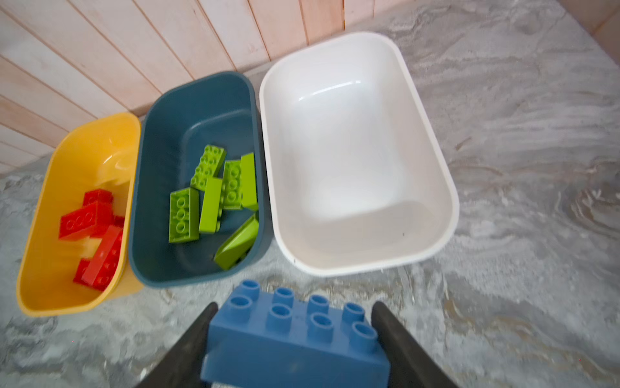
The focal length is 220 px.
A ruler laid along the white tub at (362, 191) would read about 25 centimeters.
Of the blue lego at (281, 341) and the dark teal container at (205, 112), nearest the camera position is the blue lego.
The distance between the lens and the white tub at (362, 191) is 27 centimeters.
For the white tub at (362, 191), the width is 17 centimeters.
The distance separating the dark teal container at (205, 112) and the white tub at (362, 191) is roughly 27 centimeters.
